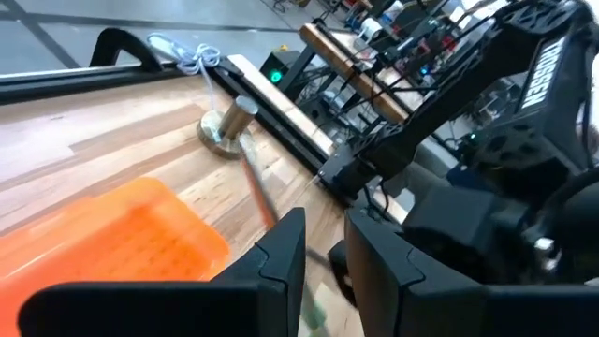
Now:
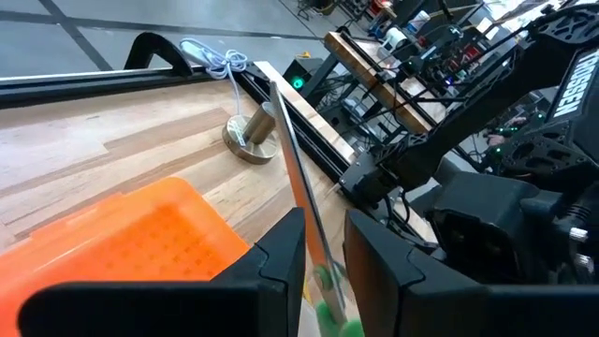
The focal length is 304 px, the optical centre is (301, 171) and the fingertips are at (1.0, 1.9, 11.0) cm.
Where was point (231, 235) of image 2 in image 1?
[210, 233]
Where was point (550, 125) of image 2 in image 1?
[520, 117]
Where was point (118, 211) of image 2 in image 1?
[86, 215]
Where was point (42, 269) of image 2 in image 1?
[8, 278]
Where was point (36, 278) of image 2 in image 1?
[3, 287]
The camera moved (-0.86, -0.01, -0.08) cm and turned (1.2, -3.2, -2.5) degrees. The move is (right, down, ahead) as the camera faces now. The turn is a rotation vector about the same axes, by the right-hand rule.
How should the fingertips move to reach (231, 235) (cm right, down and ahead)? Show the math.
Same point in image 1: (210, 233)
Lens distortion: small
With the camera's turn undone = (210, 233) rotated by (-1.2, 3.2, 2.5) degrees = (225, 235)
Shift in x = 225 − 231 = -6 px, too small to triangulate
Estimated depth ≈ 34.2 cm
Right of the camera = (x − centre x) × depth ÷ focal length = (231 − 301) × 34.2 ÷ 304 = -7.9 cm
Down from the camera = (y − centre y) × depth ÷ focal length = (235 − 171) × 34.2 ÷ 304 = 7.2 cm
Offset = (right, down, depth) − fingertips = (-7.9, 7.2, 34.2) − (1.0, 1.9, 11.0) = (-8.9, 5.3, 23.2) cm
Between the fingers? no
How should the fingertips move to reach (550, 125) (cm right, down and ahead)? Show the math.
Same point in image 1: (520, 117)
Lens distortion: small
With the camera's turn undone = (520, 117) rotated by (-1.2, 3.2, 2.5) degrees = (548, 132)
Shift in y = 132 − 125 = 7 px, too small to triangulate
Estimated depth ≈ 26.0 cm
Right of the camera ≈ 21.6 cm
Down from the camera ≈ -3.9 cm
Offset = (right, down, depth) − fingertips = (21.6, -3.9, 26.0) − (1.0, 1.9, 11.0) = (20.6, -5.8, 15.0) cm
Between the fingers? no
